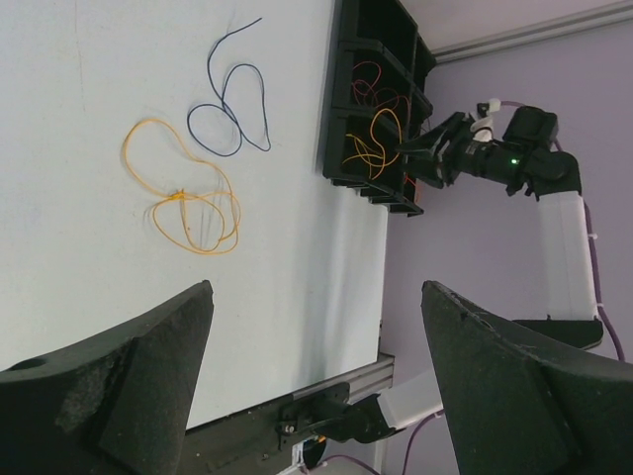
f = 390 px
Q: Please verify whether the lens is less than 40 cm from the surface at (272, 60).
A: no
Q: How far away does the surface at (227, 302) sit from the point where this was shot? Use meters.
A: 0.519 m
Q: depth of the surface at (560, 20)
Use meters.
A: 0.769 m
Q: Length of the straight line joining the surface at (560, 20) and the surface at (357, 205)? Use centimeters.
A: 55.1 cm
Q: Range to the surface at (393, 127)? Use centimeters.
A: 71.2 cm
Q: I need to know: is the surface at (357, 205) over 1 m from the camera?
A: no
